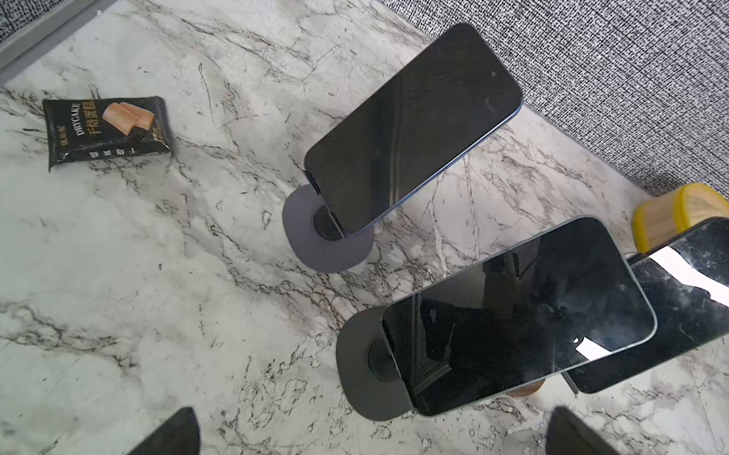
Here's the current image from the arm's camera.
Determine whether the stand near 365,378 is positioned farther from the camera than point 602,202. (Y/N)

N.

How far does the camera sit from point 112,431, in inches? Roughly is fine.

It's about 8 inches away.

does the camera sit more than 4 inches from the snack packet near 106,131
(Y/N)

Y.

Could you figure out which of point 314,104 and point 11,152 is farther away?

Point 314,104.

